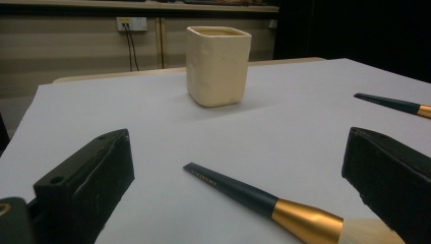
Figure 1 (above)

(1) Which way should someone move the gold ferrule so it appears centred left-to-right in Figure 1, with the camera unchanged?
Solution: left
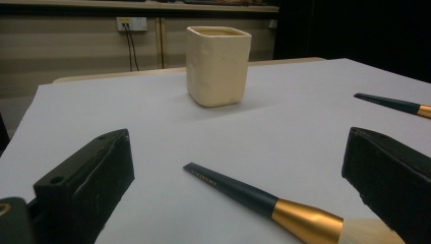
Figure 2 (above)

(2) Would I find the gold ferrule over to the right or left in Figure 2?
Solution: right
